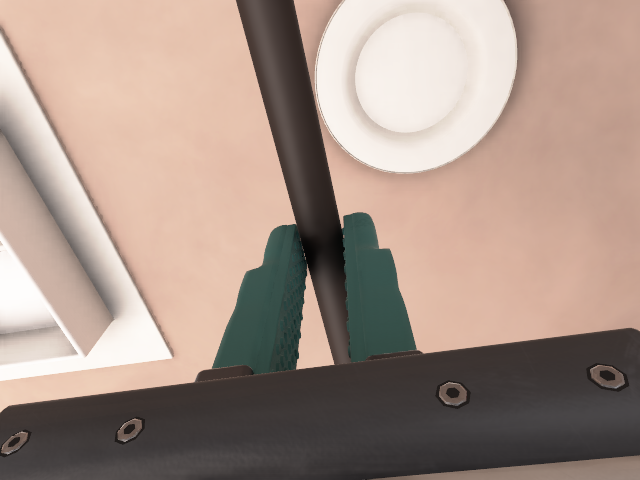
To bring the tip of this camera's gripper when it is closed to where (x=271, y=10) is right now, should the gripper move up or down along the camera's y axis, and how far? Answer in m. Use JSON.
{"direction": "up", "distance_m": 0.062}

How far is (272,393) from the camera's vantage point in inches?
2.48

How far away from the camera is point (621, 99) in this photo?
0.965ft

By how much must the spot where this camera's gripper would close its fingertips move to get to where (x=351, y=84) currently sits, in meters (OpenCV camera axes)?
(0.021, -0.115, 0.134)

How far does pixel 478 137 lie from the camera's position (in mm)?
294

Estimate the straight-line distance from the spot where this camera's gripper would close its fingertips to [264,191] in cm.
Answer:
19.9

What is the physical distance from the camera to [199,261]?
0.378 meters

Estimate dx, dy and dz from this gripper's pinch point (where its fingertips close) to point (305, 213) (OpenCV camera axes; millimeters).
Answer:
(-7, -10, -19)

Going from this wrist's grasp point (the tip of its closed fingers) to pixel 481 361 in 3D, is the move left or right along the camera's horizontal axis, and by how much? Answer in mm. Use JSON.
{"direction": "right", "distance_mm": 23}

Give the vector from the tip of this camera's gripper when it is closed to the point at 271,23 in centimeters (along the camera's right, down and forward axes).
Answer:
(-1.5, -5.9, -4.6)

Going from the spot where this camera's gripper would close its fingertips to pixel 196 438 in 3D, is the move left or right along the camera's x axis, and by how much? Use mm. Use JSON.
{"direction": "left", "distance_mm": 20}

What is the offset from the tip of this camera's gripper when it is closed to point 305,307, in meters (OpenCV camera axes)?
(-0.017, 0.069, 0.249)

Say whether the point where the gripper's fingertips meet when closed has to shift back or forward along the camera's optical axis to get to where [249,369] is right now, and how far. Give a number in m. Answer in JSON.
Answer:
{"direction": "back", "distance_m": 0.070}

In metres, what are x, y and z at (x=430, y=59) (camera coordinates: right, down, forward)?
(0.079, -0.130, 0.280)

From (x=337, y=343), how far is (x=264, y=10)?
12.2 cm

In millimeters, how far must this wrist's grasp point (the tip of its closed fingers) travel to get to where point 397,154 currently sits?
176

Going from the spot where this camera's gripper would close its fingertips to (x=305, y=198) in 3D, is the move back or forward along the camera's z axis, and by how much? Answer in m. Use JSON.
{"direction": "back", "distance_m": 0.022}

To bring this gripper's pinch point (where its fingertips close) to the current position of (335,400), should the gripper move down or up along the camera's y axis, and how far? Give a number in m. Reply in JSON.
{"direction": "down", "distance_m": 0.024}
